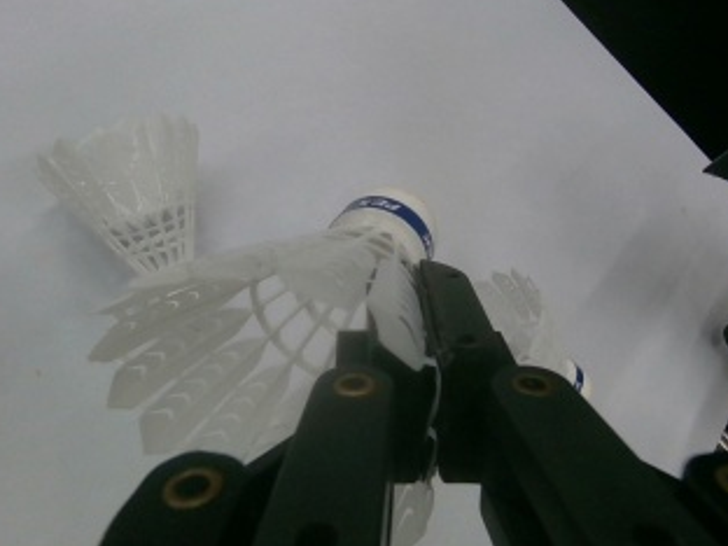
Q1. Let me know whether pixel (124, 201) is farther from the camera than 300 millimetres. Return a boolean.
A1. false

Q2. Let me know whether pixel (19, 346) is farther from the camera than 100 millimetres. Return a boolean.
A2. true

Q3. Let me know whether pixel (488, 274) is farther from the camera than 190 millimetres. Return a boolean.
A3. true

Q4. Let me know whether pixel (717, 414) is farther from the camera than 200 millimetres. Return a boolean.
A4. true

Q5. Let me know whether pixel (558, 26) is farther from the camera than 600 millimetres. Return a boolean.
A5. false

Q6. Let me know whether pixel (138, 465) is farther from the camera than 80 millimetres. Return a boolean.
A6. true

